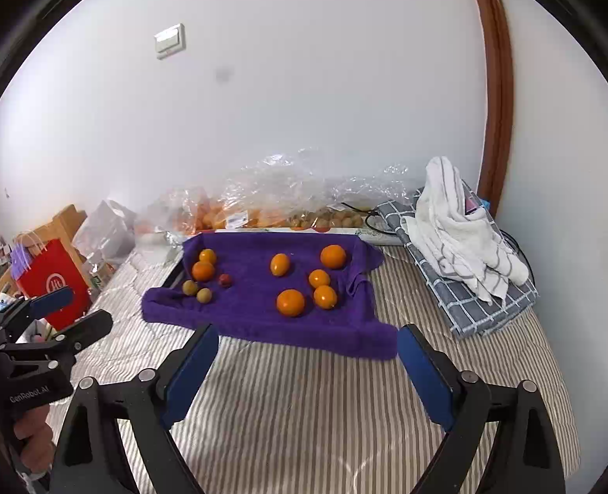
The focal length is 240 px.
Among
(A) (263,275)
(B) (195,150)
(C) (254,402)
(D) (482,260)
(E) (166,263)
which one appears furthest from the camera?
(B) (195,150)

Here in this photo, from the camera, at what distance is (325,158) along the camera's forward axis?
1.762 feet

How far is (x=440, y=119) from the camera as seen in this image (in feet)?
1.465

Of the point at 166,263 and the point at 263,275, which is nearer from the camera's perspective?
the point at 263,275

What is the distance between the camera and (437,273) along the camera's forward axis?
32.5 cm

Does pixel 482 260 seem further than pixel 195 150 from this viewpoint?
No

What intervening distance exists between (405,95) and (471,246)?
0.366 m

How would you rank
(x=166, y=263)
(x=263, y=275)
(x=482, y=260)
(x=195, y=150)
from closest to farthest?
1. (x=482, y=260)
2. (x=263, y=275)
3. (x=166, y=263)
4. (x=195, y=150)

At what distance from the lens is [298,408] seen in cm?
22.7

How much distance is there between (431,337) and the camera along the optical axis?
0.920 feet

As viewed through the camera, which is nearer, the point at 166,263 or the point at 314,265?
the point at 314,265

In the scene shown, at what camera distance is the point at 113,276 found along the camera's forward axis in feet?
1.483

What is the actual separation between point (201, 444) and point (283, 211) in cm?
44.8

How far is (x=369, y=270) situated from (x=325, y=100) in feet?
1.226

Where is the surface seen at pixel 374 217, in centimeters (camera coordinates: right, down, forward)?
(15.2, -6.5, 50.0)

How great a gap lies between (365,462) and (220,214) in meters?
0.539

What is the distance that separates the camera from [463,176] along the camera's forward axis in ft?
1.695

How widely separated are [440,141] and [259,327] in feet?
1.838

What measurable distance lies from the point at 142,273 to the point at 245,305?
0.968ft

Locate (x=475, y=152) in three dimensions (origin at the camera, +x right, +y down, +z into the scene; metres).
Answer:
(0.443, -0.254, 0.472)

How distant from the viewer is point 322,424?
0.682ft

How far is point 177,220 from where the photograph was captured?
0.519 m

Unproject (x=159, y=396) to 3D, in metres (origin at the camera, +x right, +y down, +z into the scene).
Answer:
(-0.049, 0.049, 0.059)
